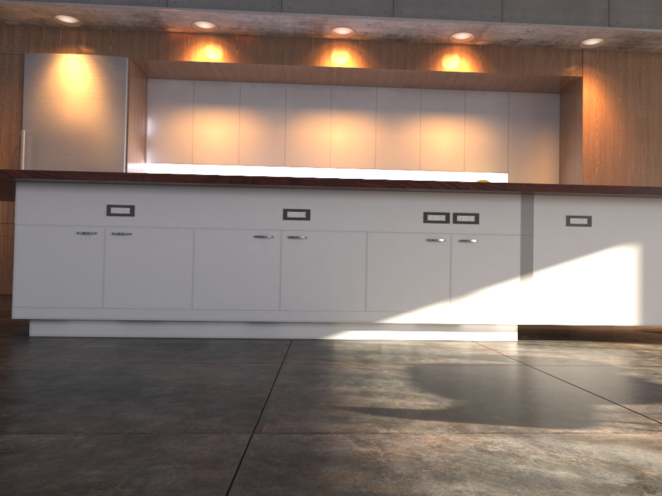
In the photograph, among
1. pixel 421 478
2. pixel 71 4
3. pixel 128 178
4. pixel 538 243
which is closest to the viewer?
pixel 421 478

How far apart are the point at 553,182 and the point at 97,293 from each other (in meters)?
4.82

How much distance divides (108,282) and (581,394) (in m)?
2.66

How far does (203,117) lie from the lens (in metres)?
6.07

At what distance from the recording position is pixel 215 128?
607cm

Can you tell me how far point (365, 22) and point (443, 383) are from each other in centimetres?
412

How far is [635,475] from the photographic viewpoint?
115 centimetres

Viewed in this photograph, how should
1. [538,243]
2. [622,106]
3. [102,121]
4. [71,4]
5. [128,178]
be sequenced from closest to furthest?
[128,178], [538,243], [71,4], [102,121], [622,106]

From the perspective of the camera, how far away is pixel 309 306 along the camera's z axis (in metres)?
3.44

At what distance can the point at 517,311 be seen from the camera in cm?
352

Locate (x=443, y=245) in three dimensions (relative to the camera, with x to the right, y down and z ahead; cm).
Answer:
(54, -9, 350)

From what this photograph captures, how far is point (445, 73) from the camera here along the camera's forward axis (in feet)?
18.9

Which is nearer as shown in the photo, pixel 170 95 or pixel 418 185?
pixel 418 185

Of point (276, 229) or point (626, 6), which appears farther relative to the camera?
point (626, 6)

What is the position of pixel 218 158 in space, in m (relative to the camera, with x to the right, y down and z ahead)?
(-1.45, -1.08, 6.06)

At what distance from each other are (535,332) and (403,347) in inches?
57.9

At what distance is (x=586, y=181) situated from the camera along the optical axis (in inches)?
226

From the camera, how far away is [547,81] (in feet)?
19.5

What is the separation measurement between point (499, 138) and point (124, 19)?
3.93m

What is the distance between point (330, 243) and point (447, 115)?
3.35 metres

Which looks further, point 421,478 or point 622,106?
point 622,106

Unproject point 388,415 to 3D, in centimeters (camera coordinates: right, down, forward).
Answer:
(9, 44, 161)

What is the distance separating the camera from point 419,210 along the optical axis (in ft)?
11.5
